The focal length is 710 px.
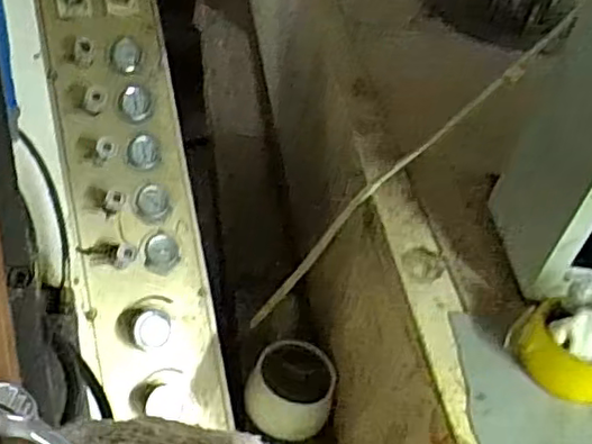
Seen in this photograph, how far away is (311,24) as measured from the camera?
1271mm

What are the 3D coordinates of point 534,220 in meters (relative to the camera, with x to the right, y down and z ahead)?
(0.243, -0.001, 0.766)

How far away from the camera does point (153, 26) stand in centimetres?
99.2

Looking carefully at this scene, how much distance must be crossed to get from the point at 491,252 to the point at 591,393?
19.6 centimetres

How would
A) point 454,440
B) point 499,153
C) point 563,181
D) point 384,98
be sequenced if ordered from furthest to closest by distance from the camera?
point 384,98, point 499,153, point 563,181, point 454,440

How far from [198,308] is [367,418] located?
270mm

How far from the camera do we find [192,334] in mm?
963

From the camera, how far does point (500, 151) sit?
917 mm

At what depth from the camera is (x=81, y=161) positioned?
92.9cm

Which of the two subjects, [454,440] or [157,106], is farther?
[157,106]

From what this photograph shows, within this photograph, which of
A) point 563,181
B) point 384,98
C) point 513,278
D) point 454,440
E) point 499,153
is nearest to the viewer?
point 454,440

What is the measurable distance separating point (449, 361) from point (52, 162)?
53.4cm

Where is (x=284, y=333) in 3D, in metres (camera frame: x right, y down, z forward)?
(-0.021, 0.181, 1.155)

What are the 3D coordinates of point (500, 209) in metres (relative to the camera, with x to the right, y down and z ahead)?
(0.228, -0.014, 0.831)

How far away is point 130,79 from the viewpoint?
0.983 m

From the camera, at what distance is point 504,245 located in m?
0.817

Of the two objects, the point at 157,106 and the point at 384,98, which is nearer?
the point at 157,106

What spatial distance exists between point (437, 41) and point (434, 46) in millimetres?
27

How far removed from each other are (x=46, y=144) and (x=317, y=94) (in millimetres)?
476

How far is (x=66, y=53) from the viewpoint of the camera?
94.4cm

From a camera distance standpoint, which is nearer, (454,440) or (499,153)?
(454,440)

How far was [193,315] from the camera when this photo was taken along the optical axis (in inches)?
38.07

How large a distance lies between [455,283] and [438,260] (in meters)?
0.037
